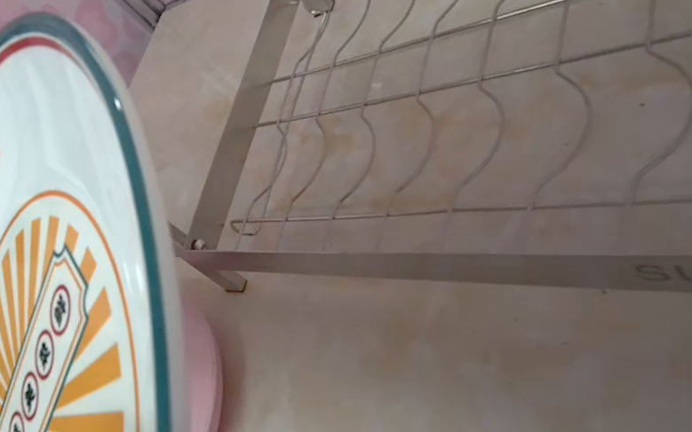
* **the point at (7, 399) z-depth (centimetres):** 15.5
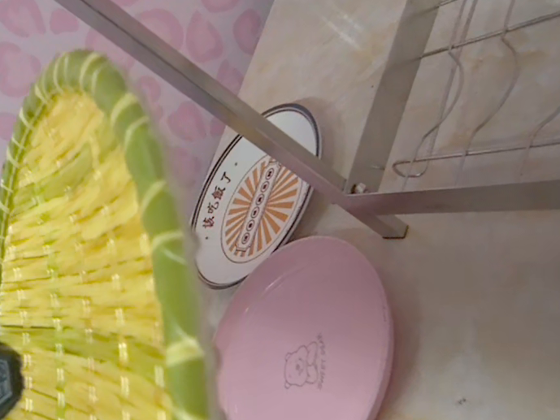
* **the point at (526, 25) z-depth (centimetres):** 45.5
